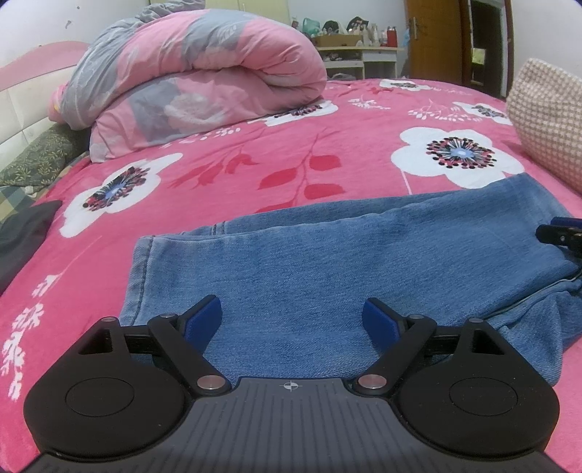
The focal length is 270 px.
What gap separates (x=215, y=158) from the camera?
17.33 inches

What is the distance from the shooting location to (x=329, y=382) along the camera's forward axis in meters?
0.062

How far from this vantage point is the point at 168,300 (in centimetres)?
15.7

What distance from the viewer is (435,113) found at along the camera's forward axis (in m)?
0.525

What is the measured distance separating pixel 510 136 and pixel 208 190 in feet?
2.031

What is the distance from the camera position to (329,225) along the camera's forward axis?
197 mm

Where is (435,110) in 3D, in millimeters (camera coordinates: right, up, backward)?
(347, 311, -541)

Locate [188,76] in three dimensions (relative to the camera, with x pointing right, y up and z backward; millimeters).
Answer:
(-246, 384, -529)

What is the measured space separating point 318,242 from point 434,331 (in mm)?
112

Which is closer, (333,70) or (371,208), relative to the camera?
(371,208)

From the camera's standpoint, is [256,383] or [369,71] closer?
[256,383]

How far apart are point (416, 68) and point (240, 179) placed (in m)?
2.199

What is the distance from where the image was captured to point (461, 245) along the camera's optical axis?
0.588 ft

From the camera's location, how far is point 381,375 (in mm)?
62

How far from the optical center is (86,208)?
14.69 inches

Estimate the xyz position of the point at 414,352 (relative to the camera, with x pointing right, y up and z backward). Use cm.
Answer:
(3.7, -3.4, -7.2)

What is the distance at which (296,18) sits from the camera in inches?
67.84

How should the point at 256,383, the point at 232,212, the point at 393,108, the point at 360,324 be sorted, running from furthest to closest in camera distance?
1. the point at 393,108
2. the point at 232,212
3. the point at 360,324
4. the point at 256,383

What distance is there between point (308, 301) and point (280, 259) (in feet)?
0.113

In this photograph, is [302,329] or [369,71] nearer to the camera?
[302,329]

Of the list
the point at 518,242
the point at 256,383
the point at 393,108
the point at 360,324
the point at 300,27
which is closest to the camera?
the point at 256,383

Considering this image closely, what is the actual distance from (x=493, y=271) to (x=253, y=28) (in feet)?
2.078

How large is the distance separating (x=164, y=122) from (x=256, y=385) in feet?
2.172
